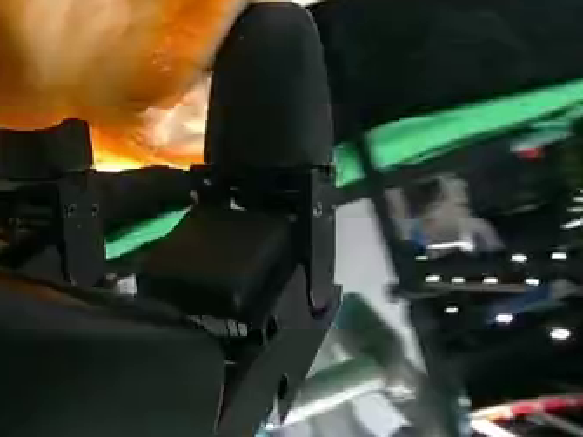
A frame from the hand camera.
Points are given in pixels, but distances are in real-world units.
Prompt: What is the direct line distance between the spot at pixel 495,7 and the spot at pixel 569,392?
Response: About 441.2 centimetres

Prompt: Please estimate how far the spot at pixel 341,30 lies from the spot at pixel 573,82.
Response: About 29.8 centimetres

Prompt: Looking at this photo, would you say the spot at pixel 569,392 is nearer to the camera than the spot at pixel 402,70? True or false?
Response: False

